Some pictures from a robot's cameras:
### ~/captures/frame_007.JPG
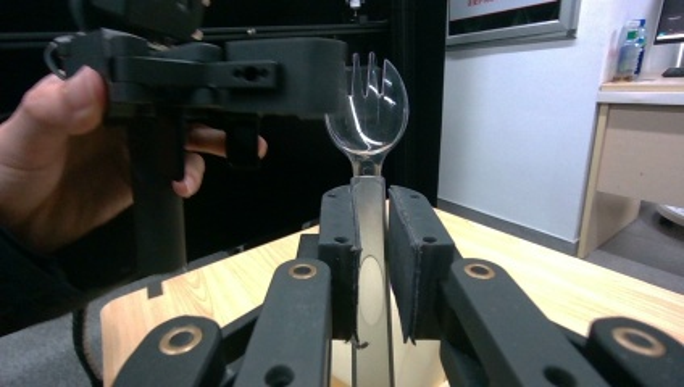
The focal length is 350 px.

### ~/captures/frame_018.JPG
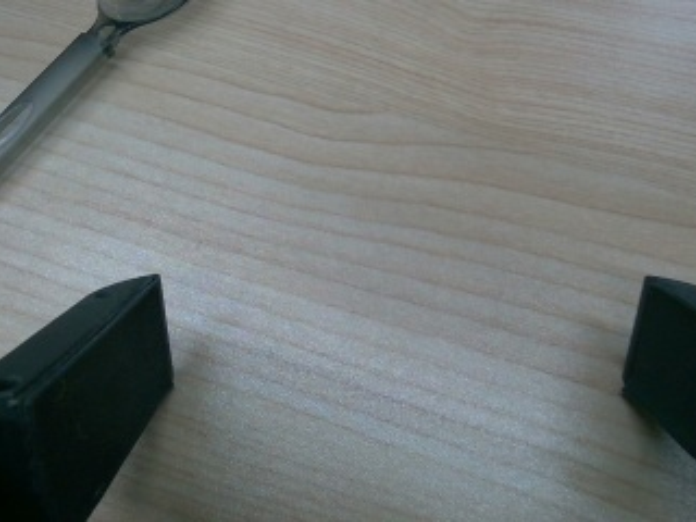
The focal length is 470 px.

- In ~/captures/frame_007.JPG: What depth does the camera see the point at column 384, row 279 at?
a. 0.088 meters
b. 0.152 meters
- a
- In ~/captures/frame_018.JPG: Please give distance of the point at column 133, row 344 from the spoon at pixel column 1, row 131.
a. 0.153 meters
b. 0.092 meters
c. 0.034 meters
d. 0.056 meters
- b
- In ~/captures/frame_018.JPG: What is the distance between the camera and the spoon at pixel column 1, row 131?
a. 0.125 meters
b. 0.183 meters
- a
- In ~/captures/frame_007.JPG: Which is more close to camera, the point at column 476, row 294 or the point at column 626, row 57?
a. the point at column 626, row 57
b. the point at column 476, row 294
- b
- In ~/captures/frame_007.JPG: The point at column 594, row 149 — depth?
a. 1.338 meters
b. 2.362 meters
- a
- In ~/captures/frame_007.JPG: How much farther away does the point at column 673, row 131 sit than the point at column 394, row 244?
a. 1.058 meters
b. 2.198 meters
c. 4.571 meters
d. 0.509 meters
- a
